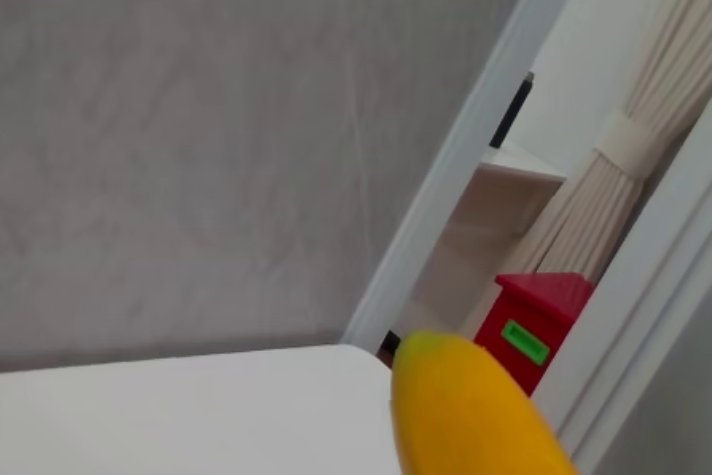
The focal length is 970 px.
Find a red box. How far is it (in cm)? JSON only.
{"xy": [537, 322], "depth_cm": 168.8}
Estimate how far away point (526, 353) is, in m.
1.704
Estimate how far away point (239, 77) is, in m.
0.604
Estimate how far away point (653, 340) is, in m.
1.585
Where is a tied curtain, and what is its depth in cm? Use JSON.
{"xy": [649, 155], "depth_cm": 201.3}
